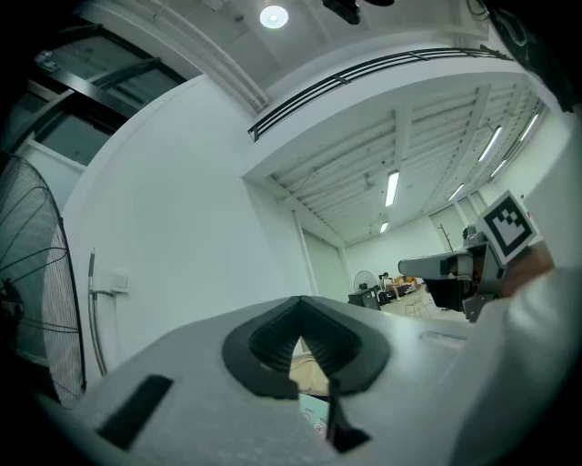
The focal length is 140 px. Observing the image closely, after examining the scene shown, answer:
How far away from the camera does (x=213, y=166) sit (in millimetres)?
1067

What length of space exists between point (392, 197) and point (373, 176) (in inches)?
25.92

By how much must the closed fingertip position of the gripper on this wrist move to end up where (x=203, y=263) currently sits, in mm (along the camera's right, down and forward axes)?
(-548, 138, 613)

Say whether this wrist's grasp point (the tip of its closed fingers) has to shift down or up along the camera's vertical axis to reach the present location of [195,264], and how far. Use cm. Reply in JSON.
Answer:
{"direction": "down", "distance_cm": 13.5}

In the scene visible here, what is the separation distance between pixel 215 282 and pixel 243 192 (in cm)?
91.5

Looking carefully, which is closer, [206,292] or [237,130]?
[206,292]

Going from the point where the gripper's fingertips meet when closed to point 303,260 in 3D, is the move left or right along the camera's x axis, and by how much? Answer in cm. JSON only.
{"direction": "right", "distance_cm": 12.4}

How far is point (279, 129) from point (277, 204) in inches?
37.45

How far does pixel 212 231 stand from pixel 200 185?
377 millimetres

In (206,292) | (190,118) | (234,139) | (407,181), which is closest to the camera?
(206,292)

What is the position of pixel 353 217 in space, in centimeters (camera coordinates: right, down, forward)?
(158.4, -35.7, 350.6)

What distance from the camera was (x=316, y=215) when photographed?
117.63 inches

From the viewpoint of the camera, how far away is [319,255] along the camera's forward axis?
3.100m

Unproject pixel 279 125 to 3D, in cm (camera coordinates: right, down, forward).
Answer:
(-15.6, -115.1, 127.2)

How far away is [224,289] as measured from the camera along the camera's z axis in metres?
0.771

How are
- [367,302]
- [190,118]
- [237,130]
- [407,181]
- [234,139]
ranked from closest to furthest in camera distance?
[190,118], [234,139], [237,130], [367,302], [407,181]

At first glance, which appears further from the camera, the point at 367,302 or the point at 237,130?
the point at 367,302

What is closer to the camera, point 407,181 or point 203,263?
point 203,263

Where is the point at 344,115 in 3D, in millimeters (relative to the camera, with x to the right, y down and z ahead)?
(442, -1027, 963)

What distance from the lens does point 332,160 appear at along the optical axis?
5.615 feet

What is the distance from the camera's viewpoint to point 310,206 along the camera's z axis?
8.604 ft

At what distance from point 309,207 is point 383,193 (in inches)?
66.67

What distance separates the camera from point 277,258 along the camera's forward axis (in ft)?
4.620

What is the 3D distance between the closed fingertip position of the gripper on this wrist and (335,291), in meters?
3.431

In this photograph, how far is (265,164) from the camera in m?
1.319

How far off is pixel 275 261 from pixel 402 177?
2.893 m

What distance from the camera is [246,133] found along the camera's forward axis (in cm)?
190.2
